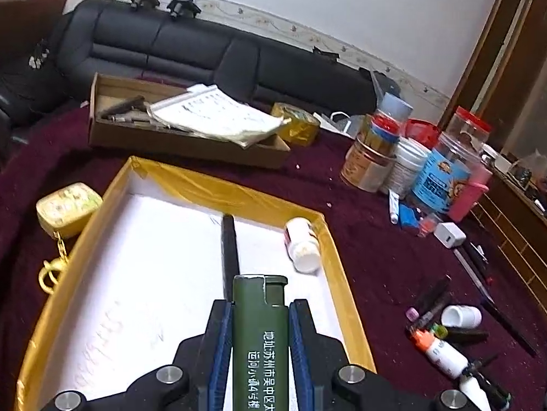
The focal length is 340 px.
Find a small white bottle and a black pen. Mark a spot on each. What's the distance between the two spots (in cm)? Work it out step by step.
Small white bottle: pixel (303, 244), depth ≈ 35.3 cm
Black pen: pixel (229, 247), depth ≈ 33.1 cm
Offset in the image plane ≈ 7.6 cm
Depth offset = 35.3 − 33.1 = 2.2 cm
Straight-line distance = √(offset in the image plane² + depth offset²) = √(7.6² + 2.2²) = 7.9 cm
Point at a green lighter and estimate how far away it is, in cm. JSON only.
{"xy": [261, 373], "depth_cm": 11.1}
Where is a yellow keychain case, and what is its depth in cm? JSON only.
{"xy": [66, 203], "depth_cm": 28.5}
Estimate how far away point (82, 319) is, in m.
0.217
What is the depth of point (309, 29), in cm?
158.1
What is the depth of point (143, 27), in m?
1.299
